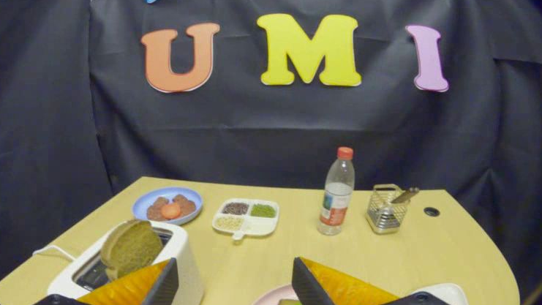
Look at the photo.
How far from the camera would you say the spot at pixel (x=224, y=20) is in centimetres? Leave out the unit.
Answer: 72.9
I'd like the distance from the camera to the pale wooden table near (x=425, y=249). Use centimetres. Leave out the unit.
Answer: 40.9
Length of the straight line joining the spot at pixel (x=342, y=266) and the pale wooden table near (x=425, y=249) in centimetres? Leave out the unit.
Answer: 21.9
